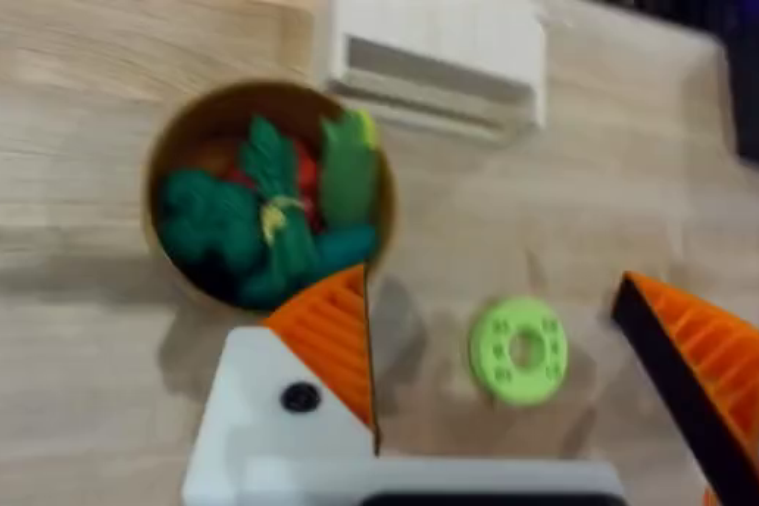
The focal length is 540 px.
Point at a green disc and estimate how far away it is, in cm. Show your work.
Pixel: (517, 325)
Edge pixels: (518, 299), (518, 403)
Apparent size = 403 - 299 = 104 px
Actual size ≈ 8.4 cm
Distance from the camera = focal length * actual size / apparent size = 540 * 8.4 / 104 = 43.6 cm
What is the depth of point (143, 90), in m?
0.360
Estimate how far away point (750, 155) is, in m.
0.605
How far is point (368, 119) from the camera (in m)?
0.291
